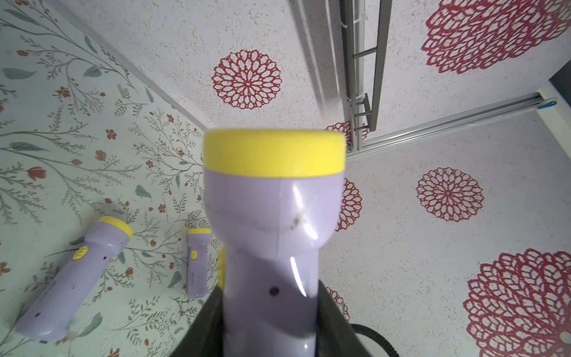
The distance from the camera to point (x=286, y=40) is 15.6 inches.
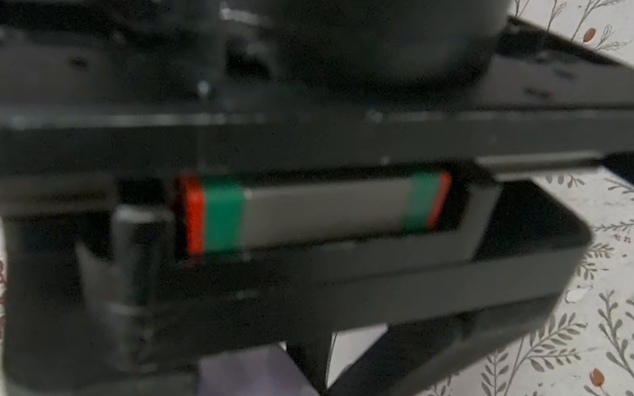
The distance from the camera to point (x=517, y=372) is 9.1 inches.
